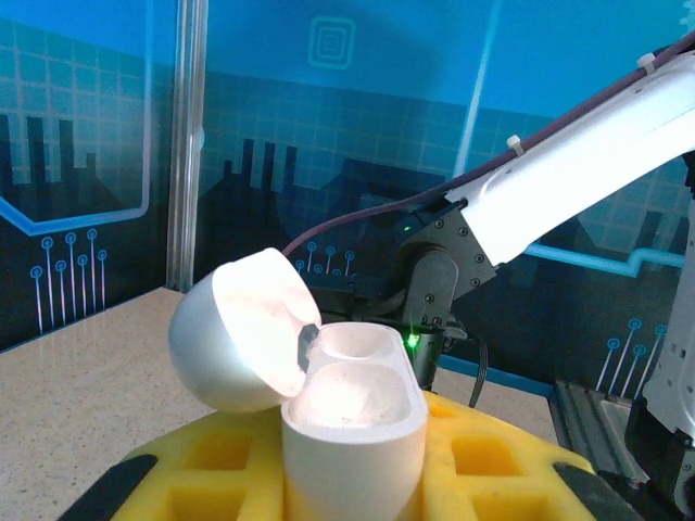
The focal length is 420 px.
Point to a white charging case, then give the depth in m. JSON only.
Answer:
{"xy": [353, 417], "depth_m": 0.064}

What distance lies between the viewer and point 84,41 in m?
0.57

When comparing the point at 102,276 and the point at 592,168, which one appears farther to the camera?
the point at 102,276

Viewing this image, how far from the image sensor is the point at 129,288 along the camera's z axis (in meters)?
0.76

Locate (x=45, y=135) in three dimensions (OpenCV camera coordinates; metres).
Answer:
(-0.401, -0.165, 0.554)

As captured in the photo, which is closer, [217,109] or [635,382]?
[635,382]

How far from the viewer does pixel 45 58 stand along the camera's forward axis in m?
0.53

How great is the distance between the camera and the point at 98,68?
0.60 meters

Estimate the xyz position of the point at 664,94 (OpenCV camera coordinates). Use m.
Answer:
(0.197, -0.103, 0.260)

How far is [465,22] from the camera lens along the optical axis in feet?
2.02

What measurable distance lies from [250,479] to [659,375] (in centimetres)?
41.1

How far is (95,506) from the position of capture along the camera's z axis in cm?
5.7

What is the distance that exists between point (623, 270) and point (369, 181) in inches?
16.21

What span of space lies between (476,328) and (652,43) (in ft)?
1.54

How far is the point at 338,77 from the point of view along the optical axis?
0.69 m

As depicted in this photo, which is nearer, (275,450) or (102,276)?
(275,450)

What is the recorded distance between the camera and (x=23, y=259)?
56.6 centimetres

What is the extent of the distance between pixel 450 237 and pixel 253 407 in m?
0.23
